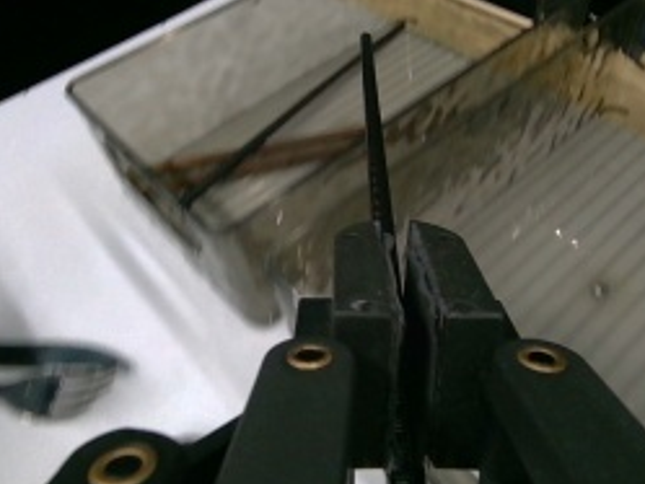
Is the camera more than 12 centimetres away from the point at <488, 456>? Nope.
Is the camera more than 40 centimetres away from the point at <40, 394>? Nope.
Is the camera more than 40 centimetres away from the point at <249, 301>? Nope.
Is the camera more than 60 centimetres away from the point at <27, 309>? Nope.
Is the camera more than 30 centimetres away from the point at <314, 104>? Yep.
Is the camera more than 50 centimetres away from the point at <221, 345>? Nope.
